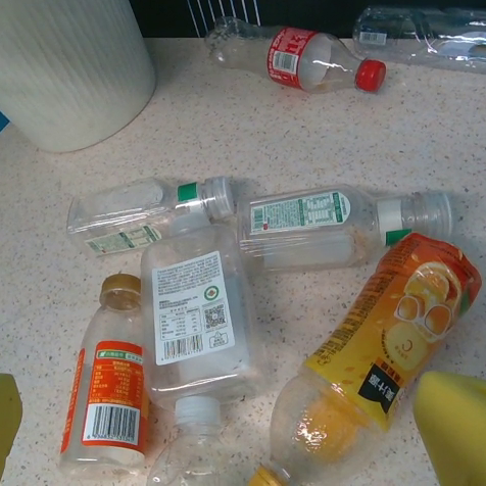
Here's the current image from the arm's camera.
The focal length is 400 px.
To push the juice bottle located at (x=332, y=414) off the nearer of the photo's left and right edges, which side of it do I poke, right or left?
left

If the juice bottle located at (x=332, y=414) stays put and the orange-label bottle located at (x=425, y=284) is nudged so they separate, which way is the orange-label bottle located at (x=425, y=284) nudged, left or right, as the camera sees it?
right

After a top-bottom mirror of this image, would the orange-label bottle located at (x=425, y=284) sit in the right or left half?
right

